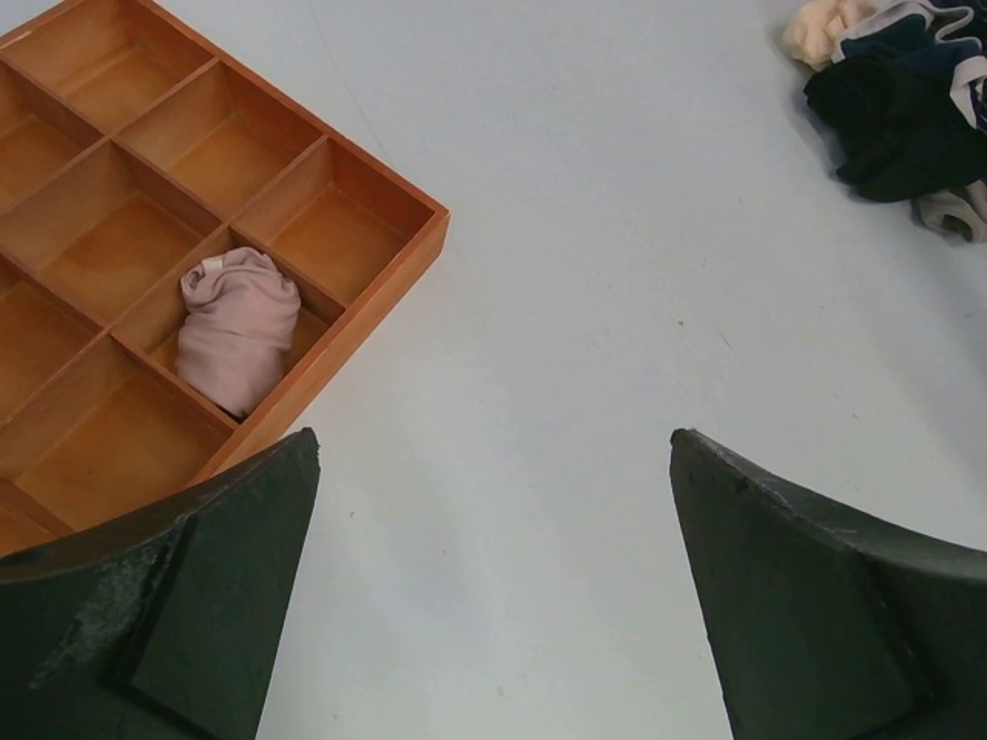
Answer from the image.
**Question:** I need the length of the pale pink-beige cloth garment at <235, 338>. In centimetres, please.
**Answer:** ~9.4cm.

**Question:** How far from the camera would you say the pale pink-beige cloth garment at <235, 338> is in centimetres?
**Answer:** ~31.4cm.

